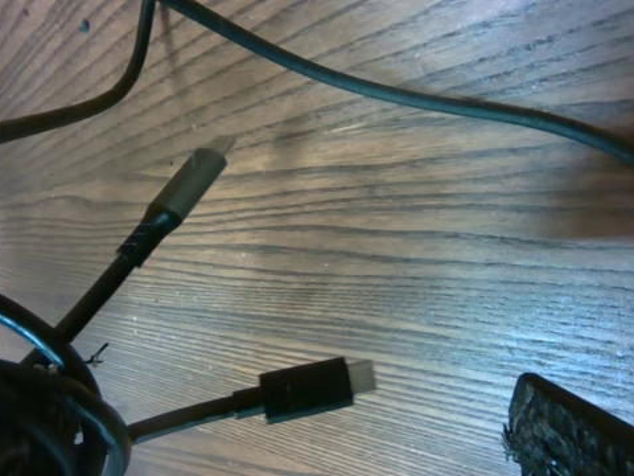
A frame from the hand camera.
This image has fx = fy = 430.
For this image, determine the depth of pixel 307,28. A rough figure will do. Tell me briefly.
13 cm from the camera.
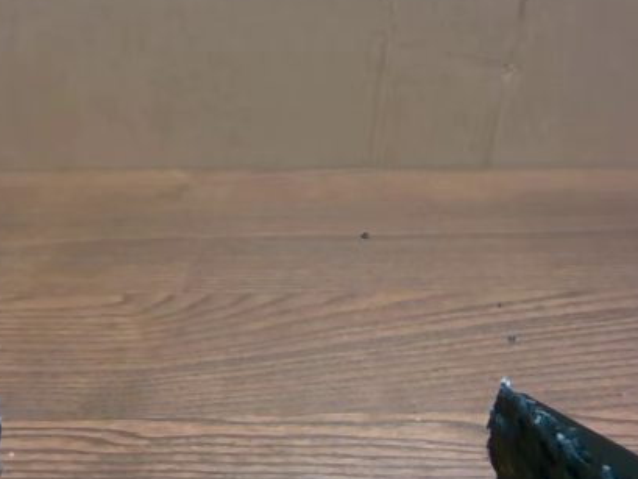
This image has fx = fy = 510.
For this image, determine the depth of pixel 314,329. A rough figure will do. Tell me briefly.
37 cm from the camera.
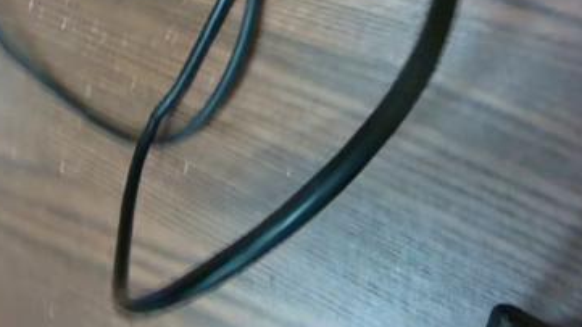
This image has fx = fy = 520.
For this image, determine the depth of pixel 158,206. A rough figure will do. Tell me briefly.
21 cm from the camera.
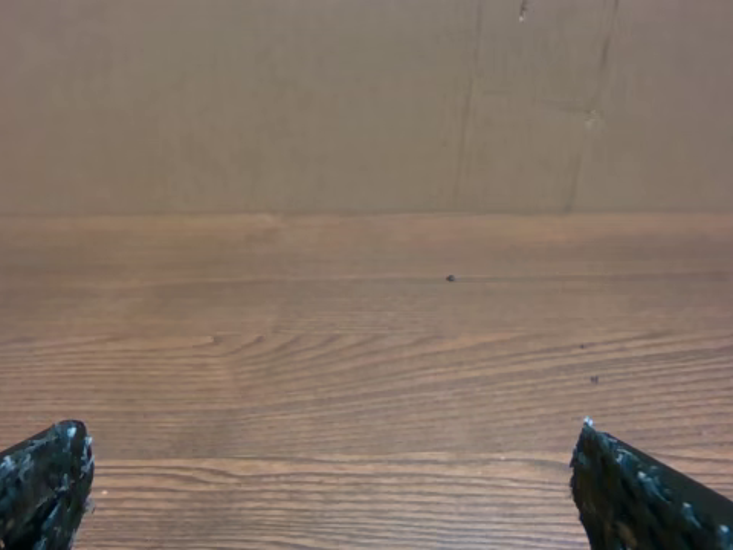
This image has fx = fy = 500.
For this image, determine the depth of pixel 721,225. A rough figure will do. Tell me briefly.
61 cm from the camera.
